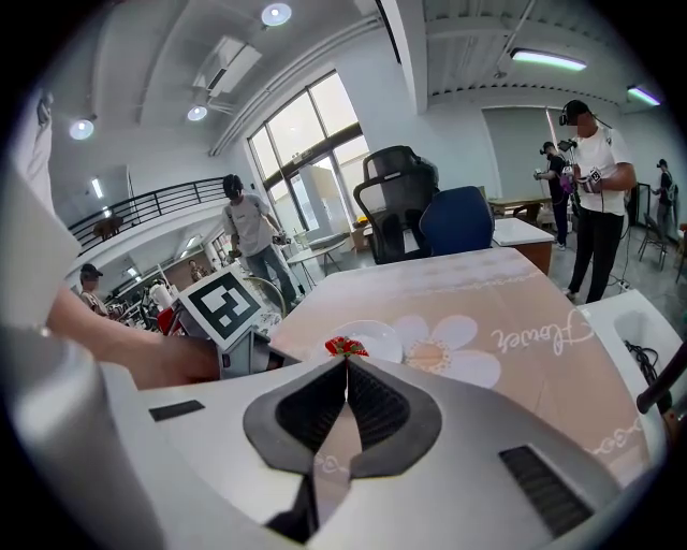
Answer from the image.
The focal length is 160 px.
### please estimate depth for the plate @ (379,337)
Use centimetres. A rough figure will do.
26 cm, roughly.

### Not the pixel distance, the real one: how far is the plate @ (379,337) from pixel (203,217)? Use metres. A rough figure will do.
Close to 5.66 m.

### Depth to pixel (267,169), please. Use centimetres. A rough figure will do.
The depth is 411 cm.

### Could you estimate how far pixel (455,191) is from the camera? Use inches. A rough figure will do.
I'd say 30 in.

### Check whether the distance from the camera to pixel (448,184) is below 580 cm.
Yep.

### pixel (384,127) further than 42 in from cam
Yep.

